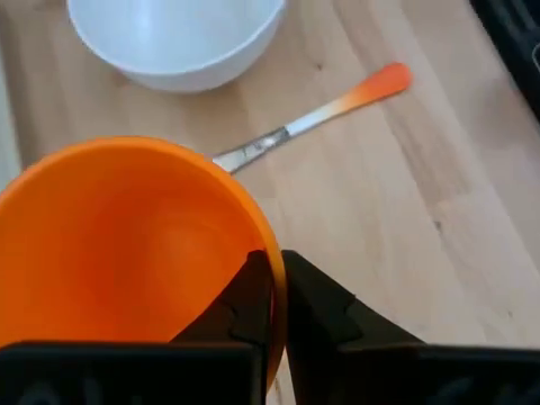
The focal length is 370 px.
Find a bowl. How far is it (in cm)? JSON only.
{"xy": [182, 44], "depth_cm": 28.6}
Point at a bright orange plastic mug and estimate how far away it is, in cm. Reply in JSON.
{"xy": [117, 235], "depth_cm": 13.5}
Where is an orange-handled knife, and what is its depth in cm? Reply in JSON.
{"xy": [390, 80], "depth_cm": 26.8}
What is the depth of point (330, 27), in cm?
28.6
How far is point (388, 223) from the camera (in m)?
0.249
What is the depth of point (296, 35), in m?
0.289
